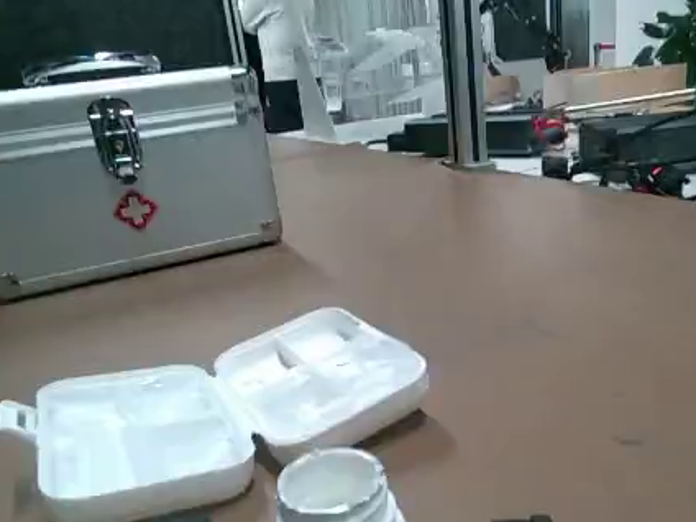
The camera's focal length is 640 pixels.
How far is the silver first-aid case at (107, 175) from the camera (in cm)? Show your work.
True span ≈ 15.4 cm
Edge pixels: (89, 80), (126, 272)
Apparent span = √((126 − 89)² + (272 − 80)²) = 196 px
Depth = focal length × true span / apparent span = 640 × 15.4 / 196 = 50.3 cm
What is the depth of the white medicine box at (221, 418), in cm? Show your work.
True span ≈ 15.1 cm
Edge pixels: (38, 468), (425, 363)
Apparent span = √((425 − 38)² + (468 − 363)²) = 401 px
Depth = focal length × true span / apparent span = 640 × 15.1 / 401 = 24.1 cm
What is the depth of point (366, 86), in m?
1.516
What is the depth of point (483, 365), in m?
0.323
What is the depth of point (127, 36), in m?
1.647
